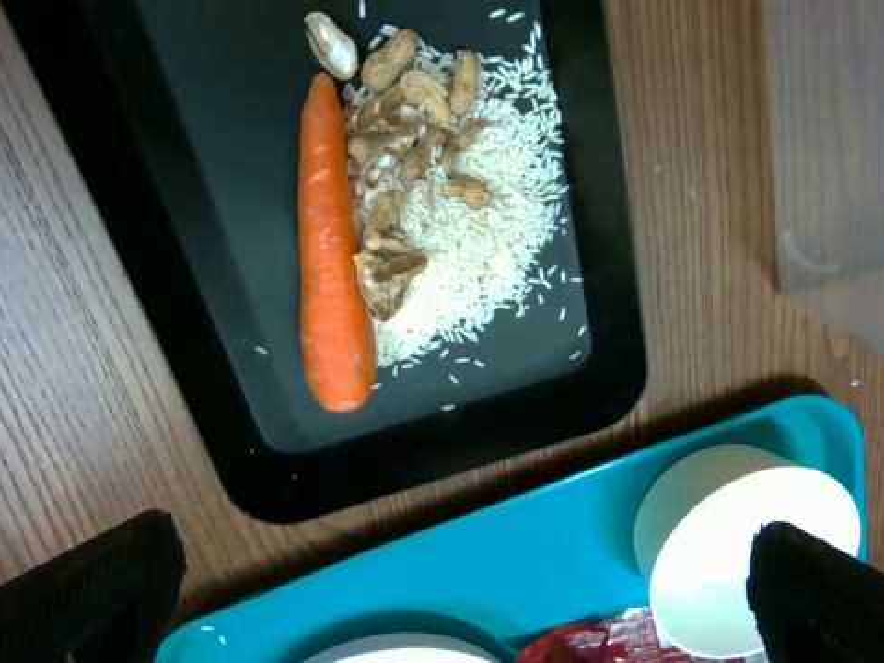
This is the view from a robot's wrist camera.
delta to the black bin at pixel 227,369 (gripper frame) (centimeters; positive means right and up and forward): -10.6, -5.8, 15.9
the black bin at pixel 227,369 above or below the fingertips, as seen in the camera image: above
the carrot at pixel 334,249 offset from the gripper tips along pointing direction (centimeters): 15.6
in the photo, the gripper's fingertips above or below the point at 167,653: above
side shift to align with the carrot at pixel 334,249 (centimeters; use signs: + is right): -5.2
